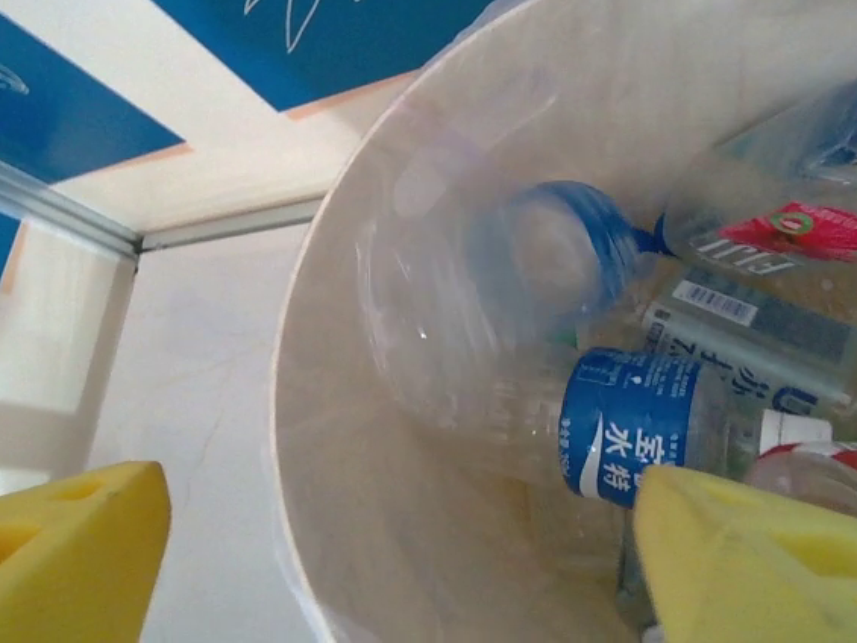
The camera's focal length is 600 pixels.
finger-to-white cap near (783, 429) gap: 17.0 cm
